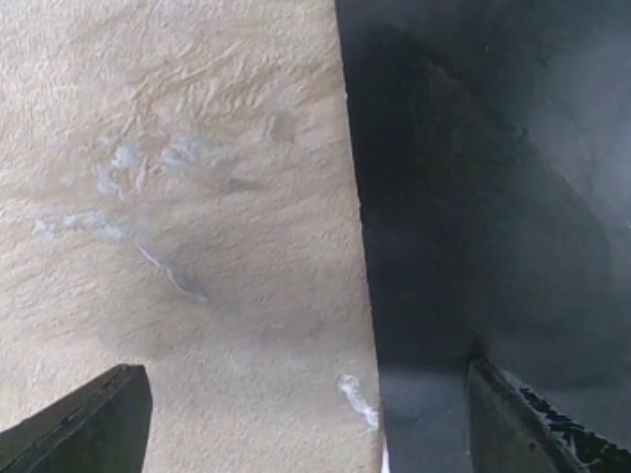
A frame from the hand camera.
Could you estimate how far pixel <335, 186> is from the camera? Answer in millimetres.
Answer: 140 millimetres
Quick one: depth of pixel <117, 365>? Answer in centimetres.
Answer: 14.8 centimetres
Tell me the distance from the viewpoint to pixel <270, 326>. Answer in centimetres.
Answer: 15.4 centimetres
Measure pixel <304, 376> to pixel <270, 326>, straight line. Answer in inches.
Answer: 0.5 inches
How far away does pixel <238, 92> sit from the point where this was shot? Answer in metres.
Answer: 0.134 metres
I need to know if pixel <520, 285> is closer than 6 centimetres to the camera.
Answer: No
